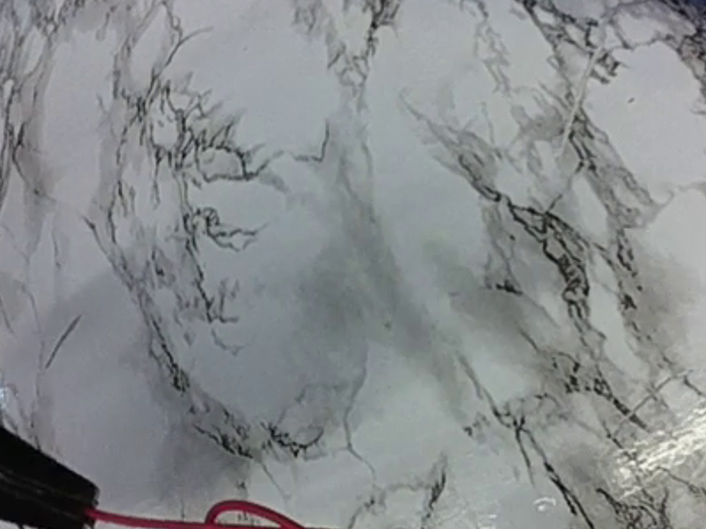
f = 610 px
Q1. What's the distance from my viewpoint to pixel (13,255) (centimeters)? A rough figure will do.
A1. 27

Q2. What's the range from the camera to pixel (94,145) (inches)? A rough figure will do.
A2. 11

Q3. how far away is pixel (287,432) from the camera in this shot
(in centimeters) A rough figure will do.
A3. 19

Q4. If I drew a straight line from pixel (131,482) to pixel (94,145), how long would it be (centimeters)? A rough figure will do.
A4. 15

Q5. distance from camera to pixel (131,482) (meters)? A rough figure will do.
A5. 0.21

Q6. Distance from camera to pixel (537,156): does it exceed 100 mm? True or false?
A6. true

